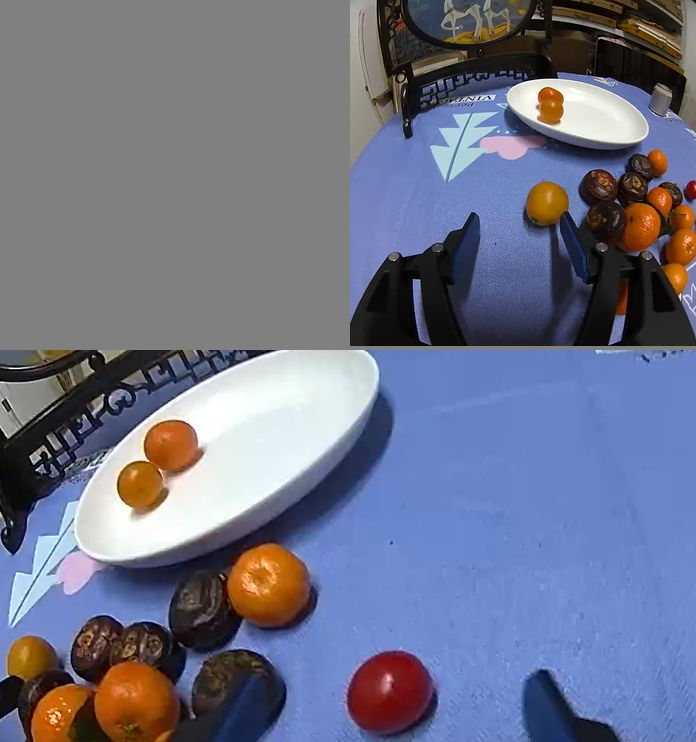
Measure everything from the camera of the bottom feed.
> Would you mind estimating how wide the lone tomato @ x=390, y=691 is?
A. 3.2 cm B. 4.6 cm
A. 3.2 cm
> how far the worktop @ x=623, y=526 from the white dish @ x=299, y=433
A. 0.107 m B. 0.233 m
B. 0.233 m
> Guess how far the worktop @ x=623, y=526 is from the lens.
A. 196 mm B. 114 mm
A. 196 mm
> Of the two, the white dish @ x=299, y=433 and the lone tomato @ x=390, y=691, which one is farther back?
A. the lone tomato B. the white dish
B. the white dish
